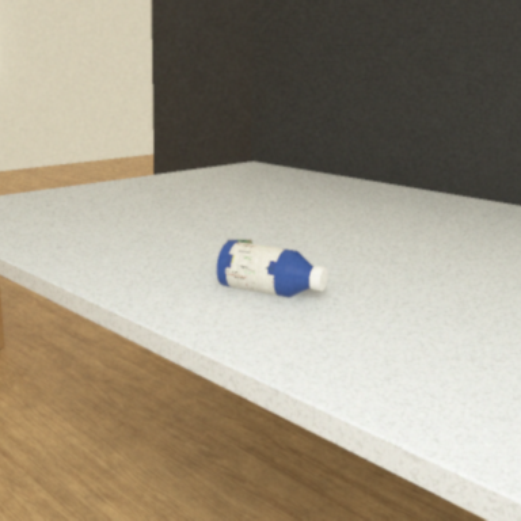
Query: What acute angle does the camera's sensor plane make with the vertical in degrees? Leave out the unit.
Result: 16
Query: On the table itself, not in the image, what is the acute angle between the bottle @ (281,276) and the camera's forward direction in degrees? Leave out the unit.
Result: 65
